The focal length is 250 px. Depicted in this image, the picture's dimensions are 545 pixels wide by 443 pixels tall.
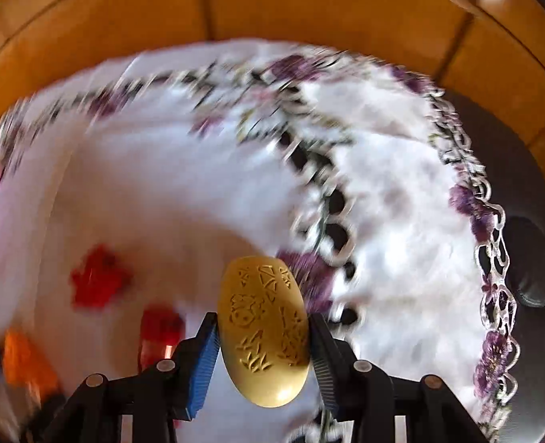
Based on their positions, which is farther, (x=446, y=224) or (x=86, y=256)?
(x=446, y=224)

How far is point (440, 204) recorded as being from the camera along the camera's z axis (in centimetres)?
17.4

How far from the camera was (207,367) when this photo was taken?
0.270 feet

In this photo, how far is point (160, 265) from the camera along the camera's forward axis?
0.143m

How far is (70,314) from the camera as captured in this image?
0.121 meters

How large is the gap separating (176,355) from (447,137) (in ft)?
0.991

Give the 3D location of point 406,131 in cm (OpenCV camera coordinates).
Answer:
(12.9, -9.1, 20.4)

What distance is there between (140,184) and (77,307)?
0.103 m

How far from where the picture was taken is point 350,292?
141 mm

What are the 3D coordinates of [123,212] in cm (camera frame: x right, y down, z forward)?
(-10.8, -0.9, 15.6)

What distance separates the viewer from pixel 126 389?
0.189 ft

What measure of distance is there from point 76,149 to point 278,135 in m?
0.196

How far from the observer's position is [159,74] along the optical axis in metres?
0.229

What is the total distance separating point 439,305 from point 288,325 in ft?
0.398

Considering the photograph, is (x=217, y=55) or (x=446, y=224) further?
(x=217, y=55)

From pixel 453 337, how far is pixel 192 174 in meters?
0.227

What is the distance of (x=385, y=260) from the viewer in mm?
151

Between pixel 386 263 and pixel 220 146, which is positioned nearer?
pixel 386 263

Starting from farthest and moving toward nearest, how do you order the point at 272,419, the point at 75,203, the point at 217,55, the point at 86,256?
the point at 217,55 > the point at 75,203 > the point at 86,256 > the point at 272,419

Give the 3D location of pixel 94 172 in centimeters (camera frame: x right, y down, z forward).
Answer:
(-15.1, -4.7, 16.8)

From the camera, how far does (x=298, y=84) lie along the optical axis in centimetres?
21.9

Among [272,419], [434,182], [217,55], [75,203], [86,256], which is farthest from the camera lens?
[217,55]

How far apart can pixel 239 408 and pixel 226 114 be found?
21.8 centimetres
